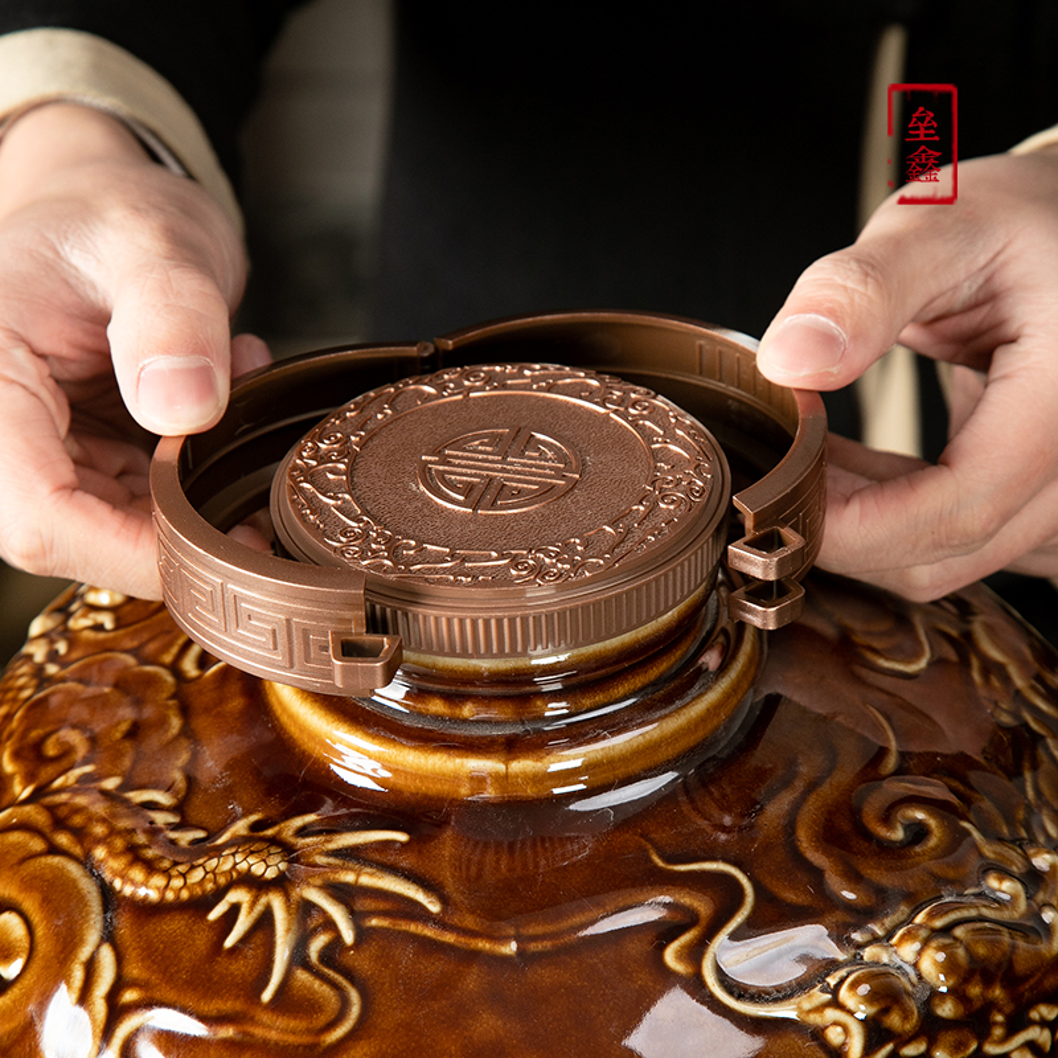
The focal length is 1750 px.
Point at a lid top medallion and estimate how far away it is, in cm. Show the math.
Pixel: (503, 479)
Opposite edges: (273, 491), (725, 471)
Span in the image = √((725 - 273)² + (491 - 471)²) = 452 px
Real span ≈ 8.8 cm
Distance from the camera = focal length × real span / span in the image = 1750 × 8.8 / 452 = 34.1 cm
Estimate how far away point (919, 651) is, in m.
0.378
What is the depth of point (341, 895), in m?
0.313
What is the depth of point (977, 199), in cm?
42.6
